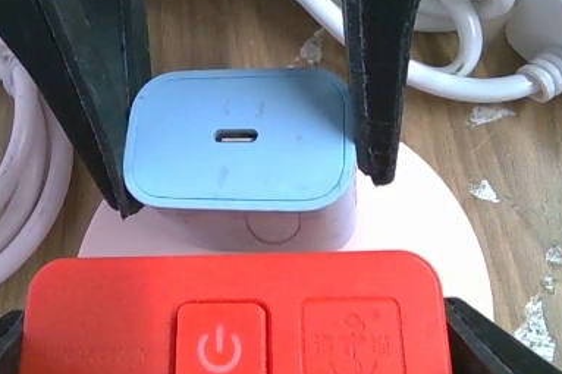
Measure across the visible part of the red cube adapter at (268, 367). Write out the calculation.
Physical span ≈ 5.7 cm
Edge pixels: (21, 367), (451, 367)
Span in the image = 451 − 21 = 430 px
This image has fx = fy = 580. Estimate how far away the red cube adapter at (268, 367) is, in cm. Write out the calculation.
Distance = focal length × physical span ÷ span in the image = 580 × 5.7 ÷ 430 = 7.7 cm
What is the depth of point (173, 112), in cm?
10.9
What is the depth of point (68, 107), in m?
0.10
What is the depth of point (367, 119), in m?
0.10
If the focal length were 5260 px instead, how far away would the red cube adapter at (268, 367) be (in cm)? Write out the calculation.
Distance = focal length × physical span ÷ span in the image = 5260 × 5.7 ÷ 430 = 69.7 cm
